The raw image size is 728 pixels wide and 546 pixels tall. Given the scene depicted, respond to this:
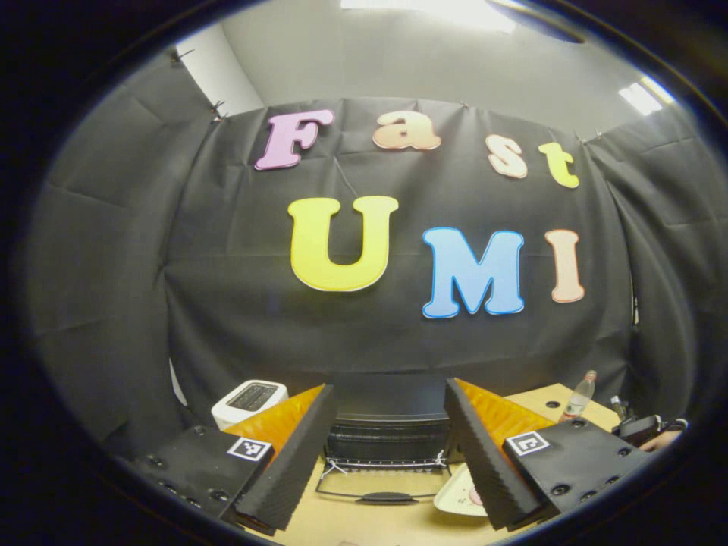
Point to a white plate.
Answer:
(456, 497)

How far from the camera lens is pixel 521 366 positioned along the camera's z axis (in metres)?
0.680

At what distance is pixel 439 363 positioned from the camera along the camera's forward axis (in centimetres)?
70.2

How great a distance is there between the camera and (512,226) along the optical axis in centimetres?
71.9

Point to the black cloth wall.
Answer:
[124, 265]

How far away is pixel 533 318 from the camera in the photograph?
0.689 meters

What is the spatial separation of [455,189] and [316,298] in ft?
1.999

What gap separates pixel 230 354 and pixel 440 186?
0.975 meters

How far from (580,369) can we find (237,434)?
121.7 centimetres

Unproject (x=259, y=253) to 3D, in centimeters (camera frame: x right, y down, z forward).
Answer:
(-34.3, -7.2, 74.3)

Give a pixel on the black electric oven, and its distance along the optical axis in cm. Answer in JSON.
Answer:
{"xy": [388, 436], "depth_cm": 44.2}

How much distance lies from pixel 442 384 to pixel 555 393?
1.778 feet

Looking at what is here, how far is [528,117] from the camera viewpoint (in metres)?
0.755

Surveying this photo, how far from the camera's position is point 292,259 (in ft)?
2.413

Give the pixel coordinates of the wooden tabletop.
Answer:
[382, 523]

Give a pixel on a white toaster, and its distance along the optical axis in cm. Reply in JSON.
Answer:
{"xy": [247, 402], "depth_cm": 45.4}

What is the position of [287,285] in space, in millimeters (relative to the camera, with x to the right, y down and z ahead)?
(-240, 44, 736)

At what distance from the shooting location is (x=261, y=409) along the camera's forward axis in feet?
1.415

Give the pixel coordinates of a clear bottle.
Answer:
(580, 396)

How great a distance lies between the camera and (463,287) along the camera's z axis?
0.710m
